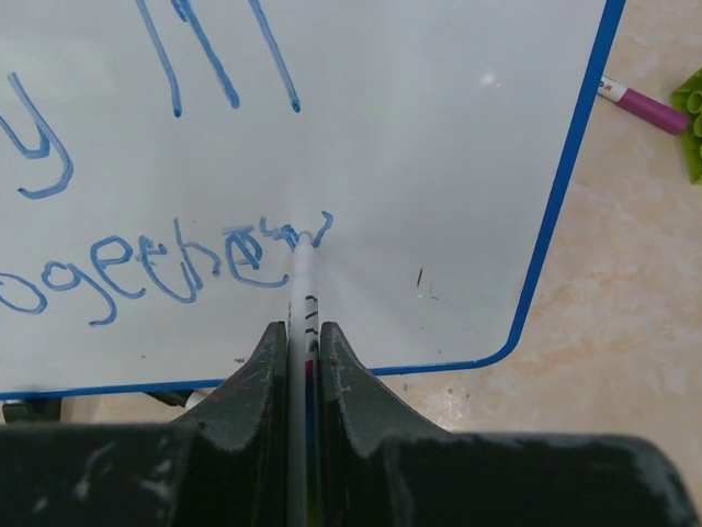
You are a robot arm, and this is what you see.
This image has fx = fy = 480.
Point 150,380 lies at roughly 0.236 m from the camera.
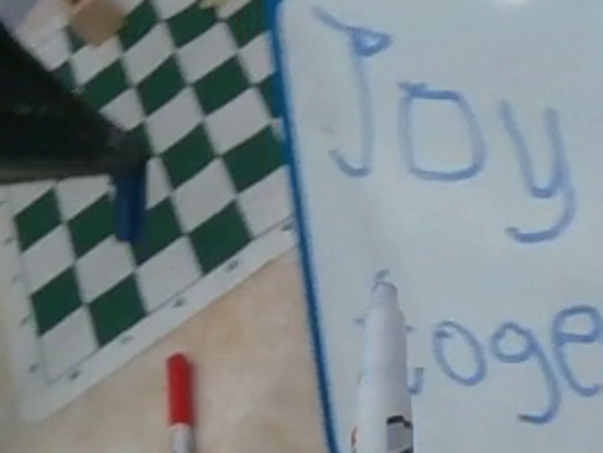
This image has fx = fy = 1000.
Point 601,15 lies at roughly 0.290 m from the camera.
